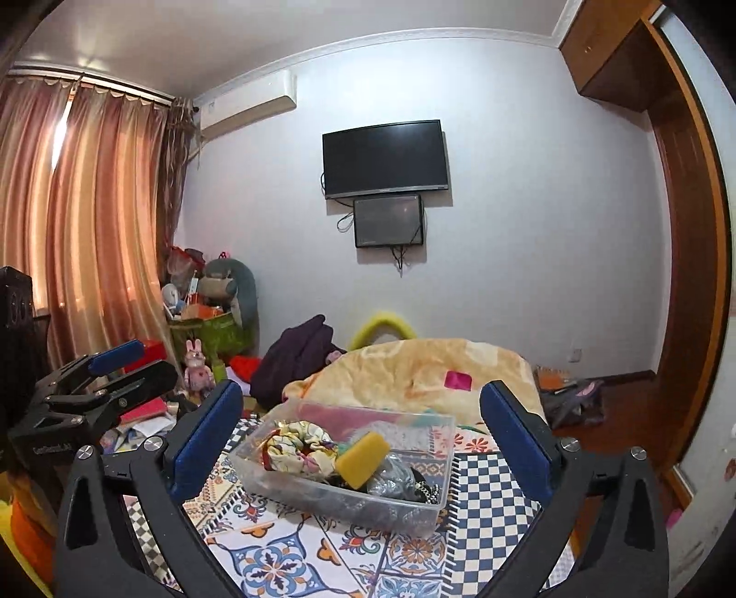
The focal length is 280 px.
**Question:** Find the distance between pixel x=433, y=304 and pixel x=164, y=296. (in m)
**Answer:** 1.86 metres

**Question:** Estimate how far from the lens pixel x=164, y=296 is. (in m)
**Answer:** 1.72 metres

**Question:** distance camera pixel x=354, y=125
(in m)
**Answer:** 1.55 metres

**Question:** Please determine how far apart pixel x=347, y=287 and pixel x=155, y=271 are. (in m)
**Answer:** 1.40 metres

